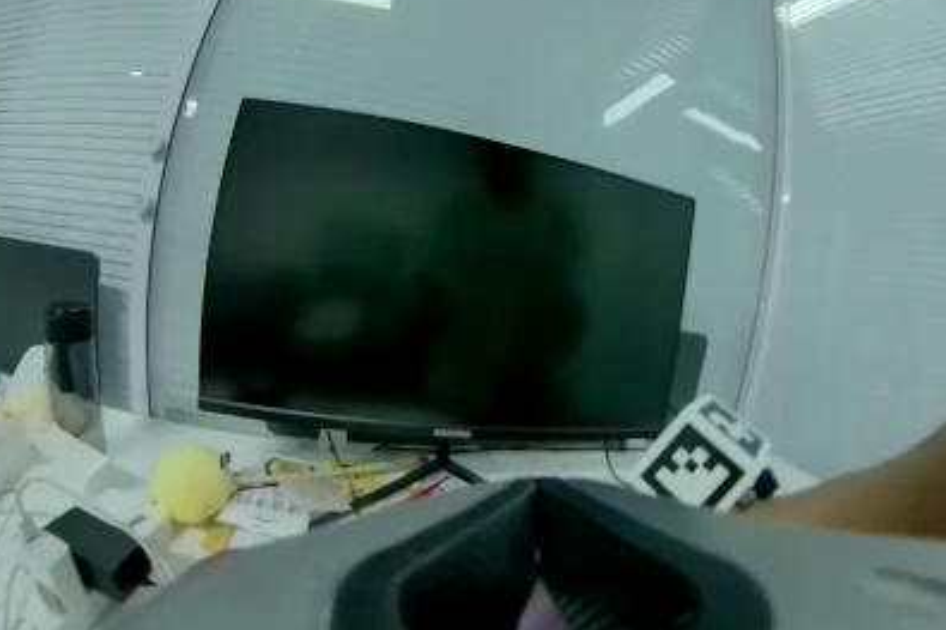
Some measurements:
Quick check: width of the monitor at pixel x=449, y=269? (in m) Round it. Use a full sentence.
The physical width of the monitor at pixel x=449, y=269 comes out to 0.39 meters.

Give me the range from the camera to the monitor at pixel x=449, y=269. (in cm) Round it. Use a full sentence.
Relative to the camera, the monitor at pixel x=449, y=269 sits at a depth of 42 centimeters.

